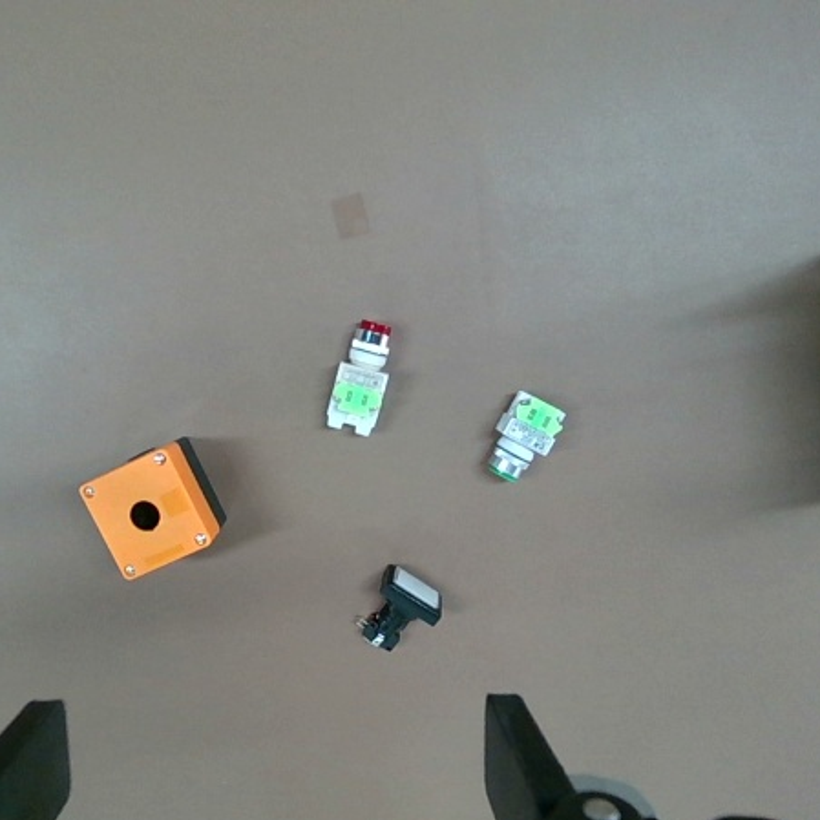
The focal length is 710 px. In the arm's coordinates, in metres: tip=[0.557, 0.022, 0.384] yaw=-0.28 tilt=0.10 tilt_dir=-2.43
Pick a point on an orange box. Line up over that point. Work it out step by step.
Orange box: at (156, 510)
Where the gripper would land: (340, 437)
Error right in the image ≈ -0.135 m
Error up in the image ≈ -0.045 m
Image right, in the arm's axes = (cos(yaw), sin(yaw)) = (cos(-0.28), sin(-0.28)) = (0.961, -0.276)
Image up, in the arm's axes = (-sin(yaw), cos(yaw)) = (0.276, 0.961)
Move = error right * image right + error up * image up = -0.135 * (0.961, -0.276) + (-0.045) * (0.276, 0.961) = (-0.142, -0.006) m
Goal = tip + move = (0.557, 0.022) + (-0.142, -0.006) = (0.415, 0.016) m
Distance to move = sqrt((-0.142)^2 + (-0.006)^2) = 0.142 m
Already lined up (within 0.02 m)? 0.142 >= 0.02, so no
